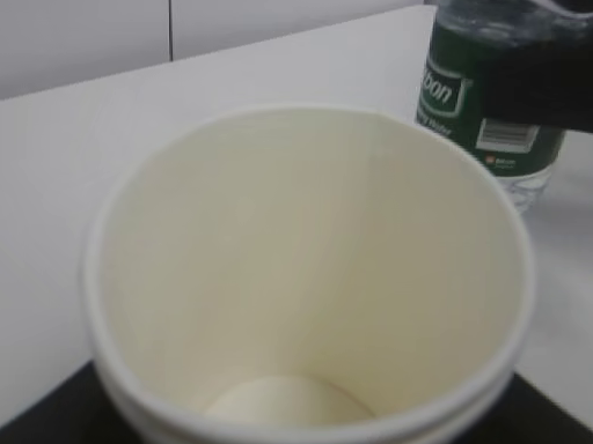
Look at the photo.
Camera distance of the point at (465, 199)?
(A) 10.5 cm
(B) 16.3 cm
(A)
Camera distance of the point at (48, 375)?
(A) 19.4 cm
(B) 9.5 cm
(A)
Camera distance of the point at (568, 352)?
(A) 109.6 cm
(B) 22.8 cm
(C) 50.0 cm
(B)
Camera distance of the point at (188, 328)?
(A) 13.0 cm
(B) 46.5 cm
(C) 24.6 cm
(A)
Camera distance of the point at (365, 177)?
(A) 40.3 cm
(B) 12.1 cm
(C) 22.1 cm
(B)
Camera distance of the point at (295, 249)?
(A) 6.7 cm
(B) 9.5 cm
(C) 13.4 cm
(C)
